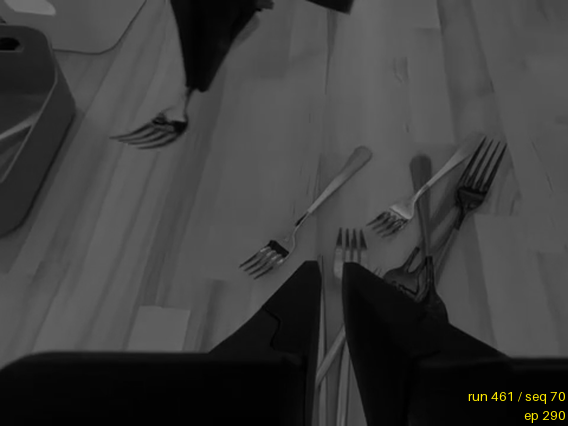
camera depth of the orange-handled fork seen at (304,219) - 33.6cm.
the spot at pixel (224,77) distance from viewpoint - 43.9cm.
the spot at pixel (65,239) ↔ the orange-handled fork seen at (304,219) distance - 20.9cm.
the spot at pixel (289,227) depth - 33.5cm.
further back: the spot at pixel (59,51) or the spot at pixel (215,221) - The spot at pixel (59,51).
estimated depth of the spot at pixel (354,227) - 33.1cm.
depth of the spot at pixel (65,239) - 34.0cm.
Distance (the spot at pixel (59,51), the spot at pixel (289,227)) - 37.7cm.
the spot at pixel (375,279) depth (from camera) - 9.0cm.
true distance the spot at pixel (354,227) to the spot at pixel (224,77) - 23.7cm.
